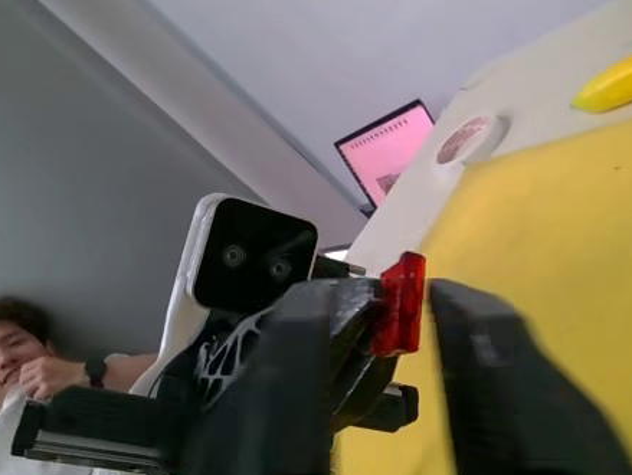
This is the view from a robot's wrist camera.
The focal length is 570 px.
range to the red fuse at (x=399, y=302) (cm) = 9.7
range to the spot at pixel (x=494, y=305) (cm) = 8.4
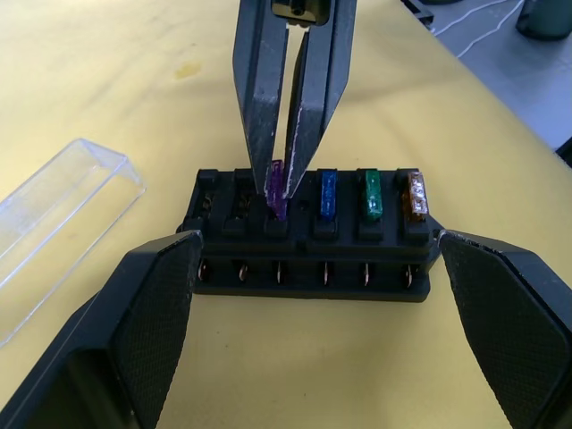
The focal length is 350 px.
range to the purple fuse at (x=278, y=187) (cm) = 12.6
range to the fuse box at (x=312, y=258) (cm) = 13.2
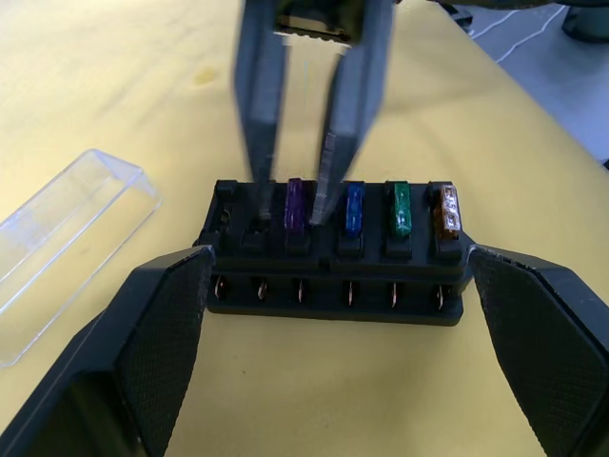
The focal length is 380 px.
range to the blue fuse at (x=355, y=207) (cm) = 13.2
range to the black fuse box at (x=335, y=257) (cm) = 12.9
